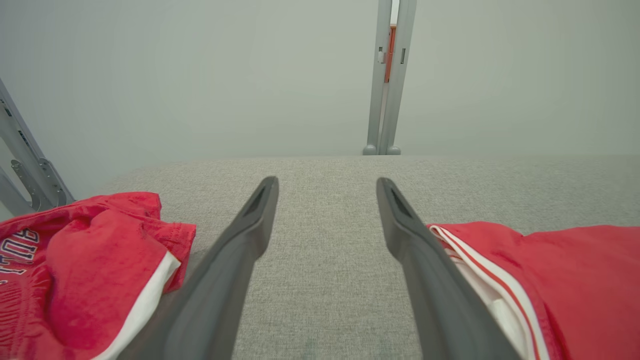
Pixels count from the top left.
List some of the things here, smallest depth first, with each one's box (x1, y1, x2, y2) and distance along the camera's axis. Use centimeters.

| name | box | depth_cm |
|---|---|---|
| red garment | [0, 192, 196, 359] | 14.0 |
| grey metal post | [362, 0, 392, 155] | 59.5 |
| grey metal post | [378, 0, 416, 155] | 68.3 |

